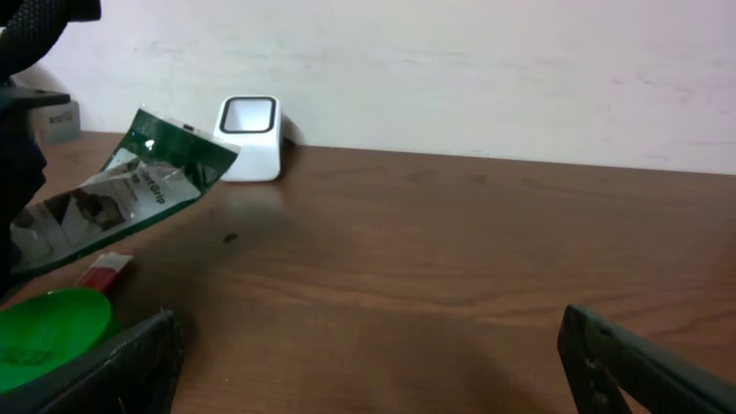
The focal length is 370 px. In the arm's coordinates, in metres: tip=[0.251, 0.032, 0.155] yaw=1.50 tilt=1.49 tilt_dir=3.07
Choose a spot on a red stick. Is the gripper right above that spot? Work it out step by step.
Red stick: at (108, 268)
Where the gripper would land: below the image
Error right in the image ≈ -0.236 m
Error up in the image ≈ 0.198 m
Image right, in the arm's axes = (cos(yaw), sin(yaw)) = (cos(1.50), sin(1.50)) = (0.071, 0.997)
Image up, in the arm's axes = (-sin(yaw), cos(yaw)) = (-0.997, 0.071)
Move = error right × image right + error up × image up = -0.236 × (0.071, 0.997) + 0.198 × (-0.997, 0.071) = (-0.214, -0.221) m
New position = tip + move = (0.251, 0.032) + (-0.214, -0.221) = (0.037, -0.189) m
Distance to move = √((-0.214)² + (-0.221)²) = 0.308 m
Lined up (within 0.02 m)? 0.308 ≥ 0.02, so no
